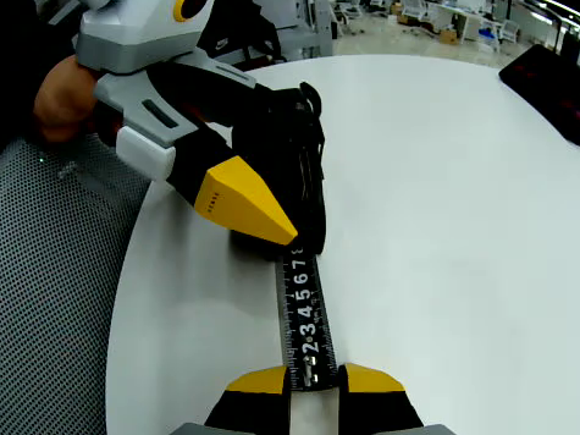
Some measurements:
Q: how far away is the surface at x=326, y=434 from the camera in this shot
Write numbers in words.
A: ten centimetres
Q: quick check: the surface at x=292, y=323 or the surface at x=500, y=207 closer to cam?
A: the surface at x=292, y=323
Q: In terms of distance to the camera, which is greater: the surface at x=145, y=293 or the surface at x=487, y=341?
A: the surface at x=145, y=293
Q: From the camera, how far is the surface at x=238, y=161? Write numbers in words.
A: twelve centimetres
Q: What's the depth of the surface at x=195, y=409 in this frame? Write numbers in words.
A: eleven centimetres
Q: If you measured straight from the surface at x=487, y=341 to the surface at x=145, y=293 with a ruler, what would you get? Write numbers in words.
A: twenty-three centimetres
